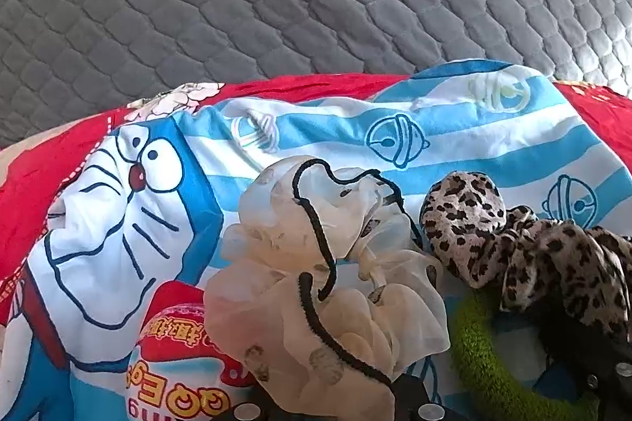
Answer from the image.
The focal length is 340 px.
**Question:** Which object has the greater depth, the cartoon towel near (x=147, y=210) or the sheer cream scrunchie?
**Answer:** the cartoon towel

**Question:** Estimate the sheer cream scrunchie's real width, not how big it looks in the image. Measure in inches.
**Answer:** 3 inches

